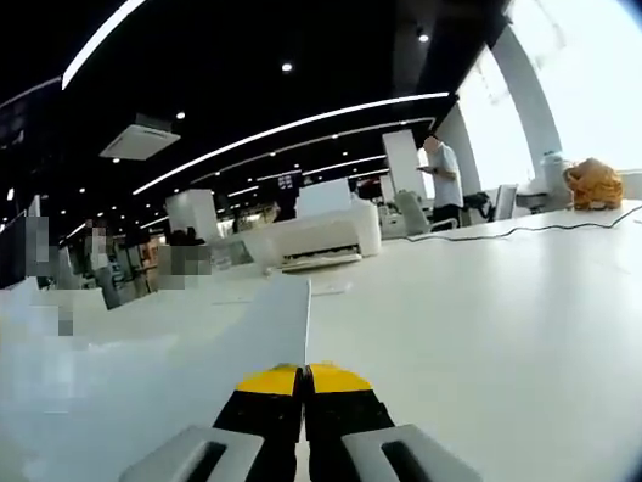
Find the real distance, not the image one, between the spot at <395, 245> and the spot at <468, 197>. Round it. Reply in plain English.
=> The real-world distance between the spot at <395, 245> and the spot at <468, 197> is approximately 246 centimeters.
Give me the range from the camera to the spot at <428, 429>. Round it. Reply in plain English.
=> From the viewpoint of this photo, the spot at <428, 429> is 11 centimeters away.
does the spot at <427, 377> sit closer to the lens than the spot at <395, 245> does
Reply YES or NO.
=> YES
